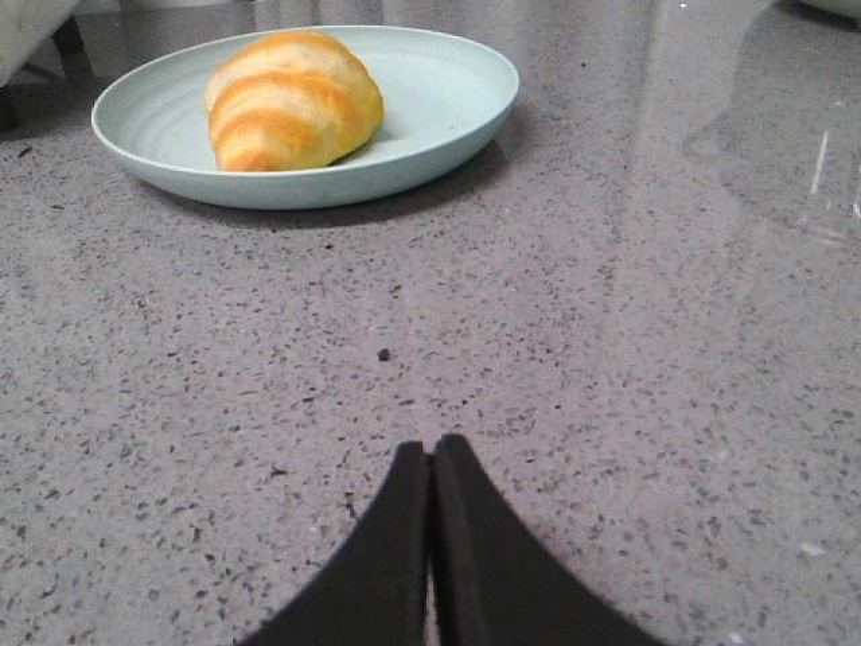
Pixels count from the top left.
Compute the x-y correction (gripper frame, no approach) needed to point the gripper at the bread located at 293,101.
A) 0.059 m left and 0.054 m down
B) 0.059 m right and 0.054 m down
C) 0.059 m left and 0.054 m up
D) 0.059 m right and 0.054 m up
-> C) 0.059 m left and 0.054 m up
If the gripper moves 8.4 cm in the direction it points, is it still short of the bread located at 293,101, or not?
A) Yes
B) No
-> A) Yes
